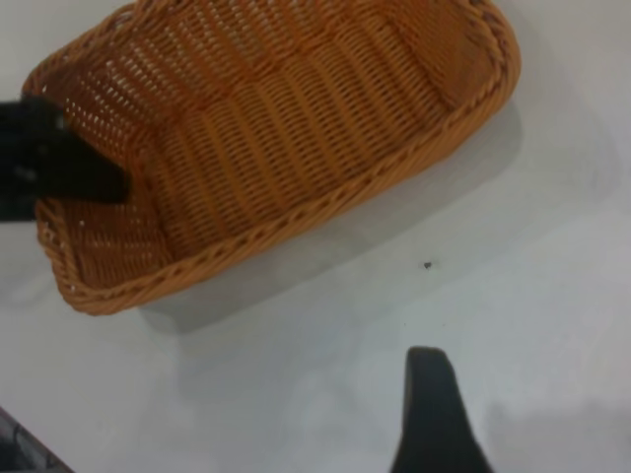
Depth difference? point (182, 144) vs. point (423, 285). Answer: 6.6 cm
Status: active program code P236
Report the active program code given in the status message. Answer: The active program code is P236.
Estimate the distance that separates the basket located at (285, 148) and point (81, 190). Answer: 13.8 cm
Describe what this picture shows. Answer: A brown woven basket sits on a pale, slightly marked surface, with dark, blurry gripper parts at the left and bottom edges.
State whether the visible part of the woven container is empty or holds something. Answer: The part of it in view looks empty.
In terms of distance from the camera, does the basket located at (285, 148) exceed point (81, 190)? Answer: Yes
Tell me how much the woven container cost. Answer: Can't tell its price from the photo.
